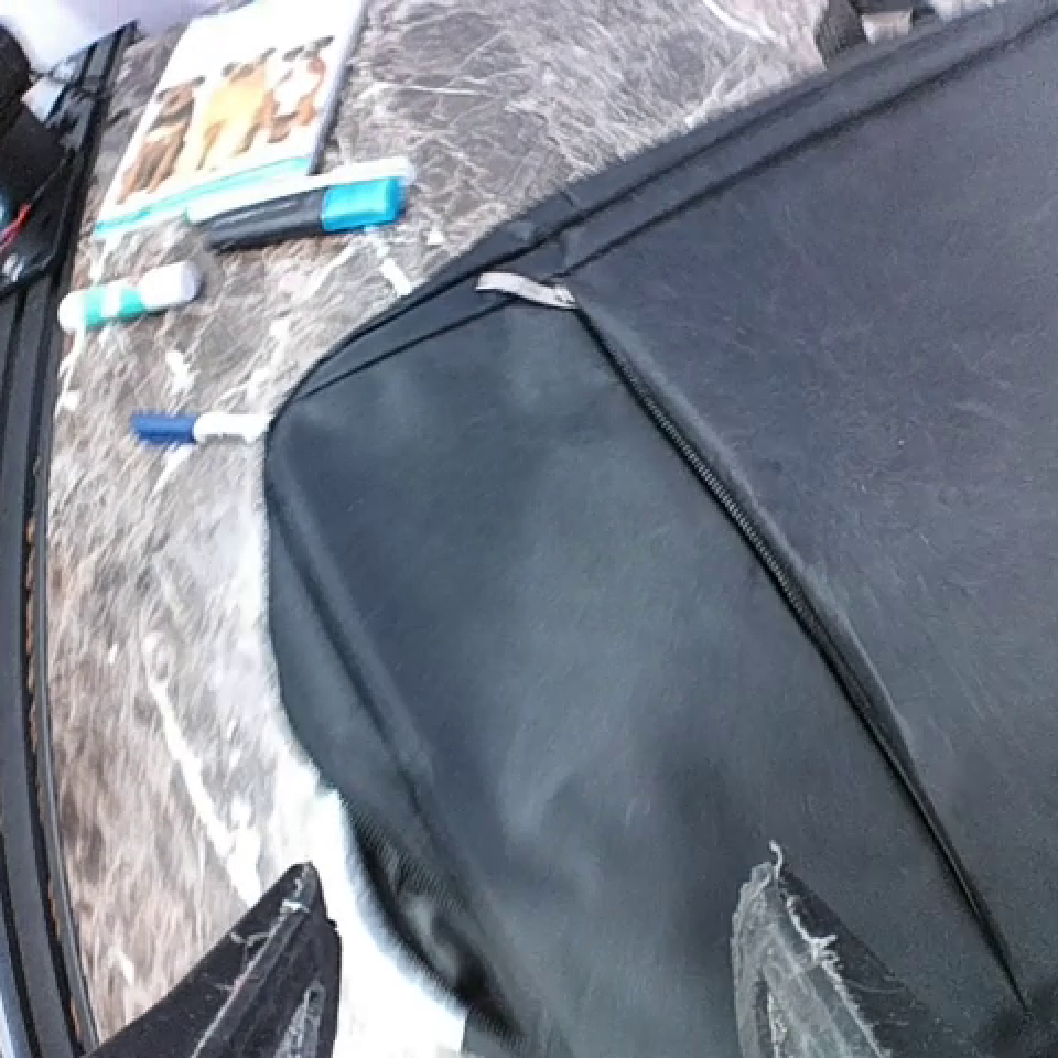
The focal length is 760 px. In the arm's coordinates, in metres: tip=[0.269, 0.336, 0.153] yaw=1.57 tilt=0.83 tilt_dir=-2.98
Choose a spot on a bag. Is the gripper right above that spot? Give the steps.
Bag: at (768, 556)
Where the gripper would land: (595, 870)
Error right in the picture ~ 0.045 m
Error up in the picture ~ 0.075 m
Picture right, in the arm's axes = (cos(yaw), sin(yaw)) = (cos(1.57), sin(1.57)) = (0.001, 1.000)
Picture up, in the arm's axes = (-sin(yaw), cos(yaw)) = (-1.000, 0.001)
Move = error right * picture right + error up * picture up = 0.045 * (0.001, 1.000) + 0.075 * (-1.000, 0.001) = (-0.075, 0.045) m
New position = tip + move = (0.269, 0.336) + (-0.075, 0.045) = (0.194, 0.381) m
Distance to move = sqrt((-0.075)**2 + 0.045**2) = 0.087 m
Lined up (within 0.02 m)? 0.087 >= 0.02, so no
